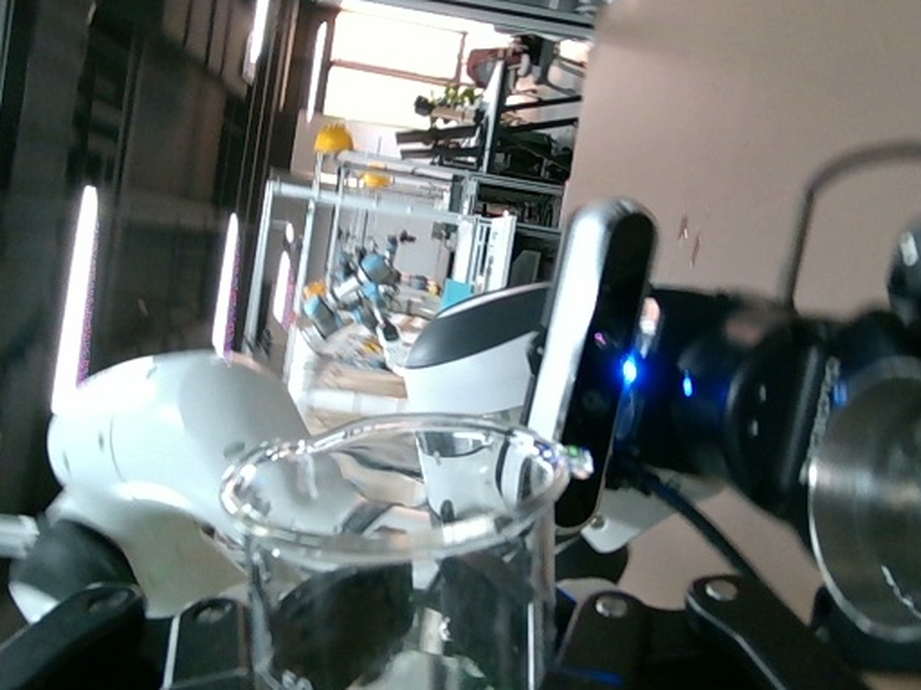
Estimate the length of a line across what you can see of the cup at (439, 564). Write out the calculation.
Real span ≈ 4.6 cm
Opposite edges: (249, 564), (552, 564)
Apparent span = 552 - 249 = 303 px
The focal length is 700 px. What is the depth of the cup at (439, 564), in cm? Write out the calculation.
Depth = focal length · real span / apparent span = 700 · 4.6 / 303 = 10.6 cm
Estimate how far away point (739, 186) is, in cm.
63.8
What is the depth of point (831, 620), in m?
0.280
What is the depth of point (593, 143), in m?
1.233
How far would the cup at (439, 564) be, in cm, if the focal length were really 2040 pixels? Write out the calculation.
Depth = focal length · real span / apparent span = 2040 · 4.6 / 303 = 31.0 cm
